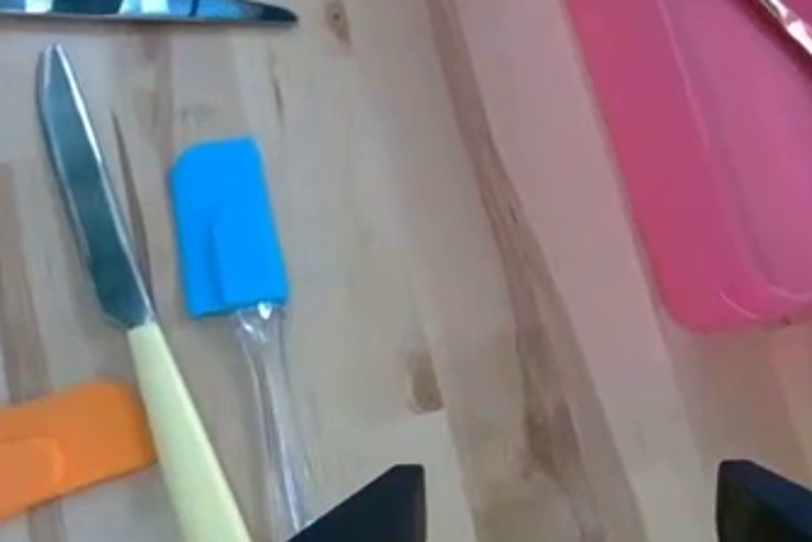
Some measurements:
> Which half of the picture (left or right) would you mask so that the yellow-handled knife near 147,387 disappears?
left
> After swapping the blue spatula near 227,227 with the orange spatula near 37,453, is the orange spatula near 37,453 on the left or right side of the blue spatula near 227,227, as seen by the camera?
right
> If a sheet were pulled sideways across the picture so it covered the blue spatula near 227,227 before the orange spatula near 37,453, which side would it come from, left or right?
right
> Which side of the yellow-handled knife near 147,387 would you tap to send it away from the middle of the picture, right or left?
right
